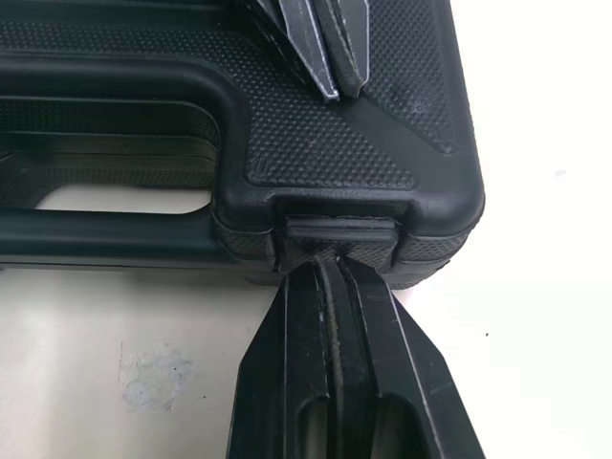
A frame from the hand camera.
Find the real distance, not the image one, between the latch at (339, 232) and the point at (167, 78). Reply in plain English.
The real-world distance between the latch at (339, 232) and the point at (167, 78) is approximately 2.2 inches.
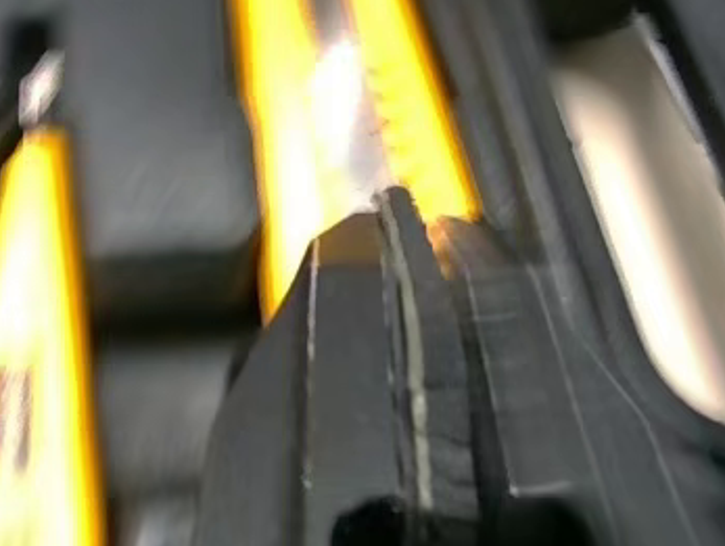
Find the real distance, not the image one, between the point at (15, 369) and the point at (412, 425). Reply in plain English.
The real-world distance between the point at (15, 369) and the point at (412, 425) is approximately 2.0 inches.
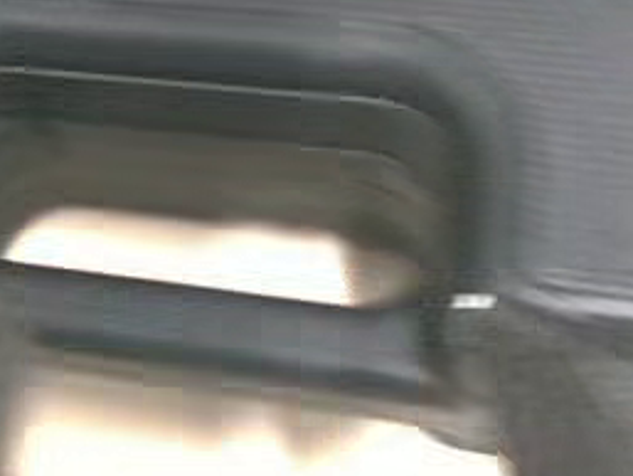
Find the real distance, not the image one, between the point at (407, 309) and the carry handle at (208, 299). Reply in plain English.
The real-world distance between the point at (407, 309) and the carry handle at (208, 299) is approximately 1.3 inches.
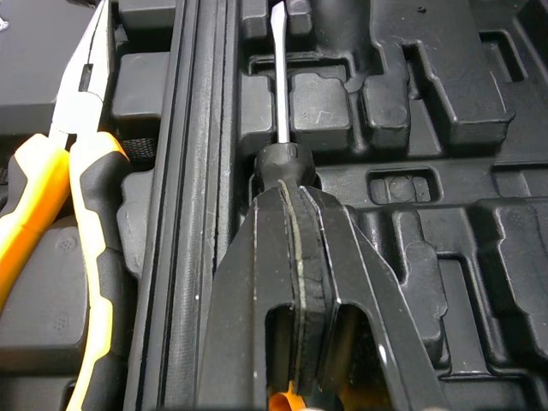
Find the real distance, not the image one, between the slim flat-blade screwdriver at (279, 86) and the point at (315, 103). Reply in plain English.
The real-world distance between the slim flat-blade screwdriver at (279, 86) and the point at (315, 103) is approximately 0.6 inches.
